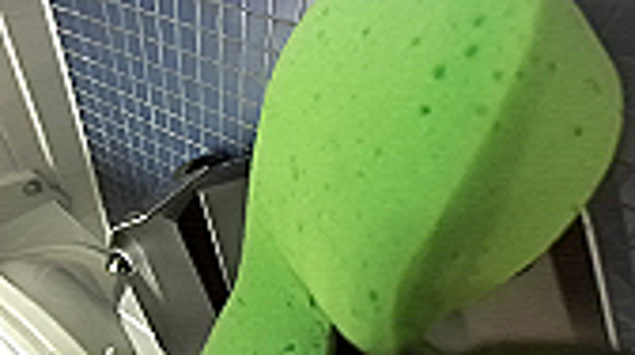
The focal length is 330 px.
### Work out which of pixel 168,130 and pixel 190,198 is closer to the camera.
pixel 190,198

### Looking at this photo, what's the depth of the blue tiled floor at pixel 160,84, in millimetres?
716 millimeters

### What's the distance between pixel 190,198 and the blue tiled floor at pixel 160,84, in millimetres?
376 millimeters

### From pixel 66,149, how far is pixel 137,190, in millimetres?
232 millimeters

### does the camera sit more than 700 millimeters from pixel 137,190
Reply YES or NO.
YES

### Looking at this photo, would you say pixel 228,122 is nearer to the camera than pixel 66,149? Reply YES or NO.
YES

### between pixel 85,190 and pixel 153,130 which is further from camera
pixel 85,190

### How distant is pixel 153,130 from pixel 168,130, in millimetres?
59 millimeters

